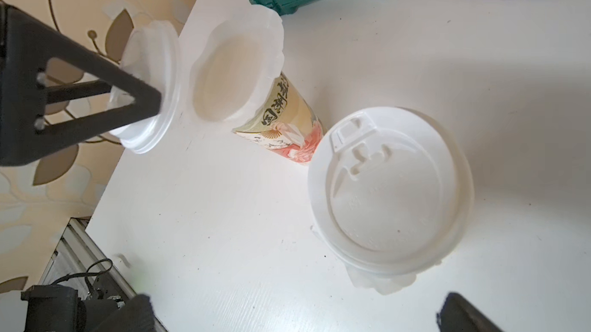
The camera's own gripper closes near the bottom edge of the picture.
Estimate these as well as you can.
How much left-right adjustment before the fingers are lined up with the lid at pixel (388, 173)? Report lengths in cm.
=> Estimate: 5.1 centimetres right.
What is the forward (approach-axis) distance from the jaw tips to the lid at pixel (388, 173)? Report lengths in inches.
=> Around 2.8 inches to go.
